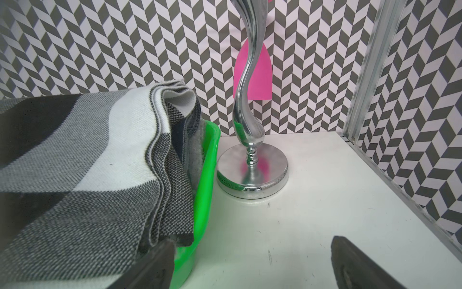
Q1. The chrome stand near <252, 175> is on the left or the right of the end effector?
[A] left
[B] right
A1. B

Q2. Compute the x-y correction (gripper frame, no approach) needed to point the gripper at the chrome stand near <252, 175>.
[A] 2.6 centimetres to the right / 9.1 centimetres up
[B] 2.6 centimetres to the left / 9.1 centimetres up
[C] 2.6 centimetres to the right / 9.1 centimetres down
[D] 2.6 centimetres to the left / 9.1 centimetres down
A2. C

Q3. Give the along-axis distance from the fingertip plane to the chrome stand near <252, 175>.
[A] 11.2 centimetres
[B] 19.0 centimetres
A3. B

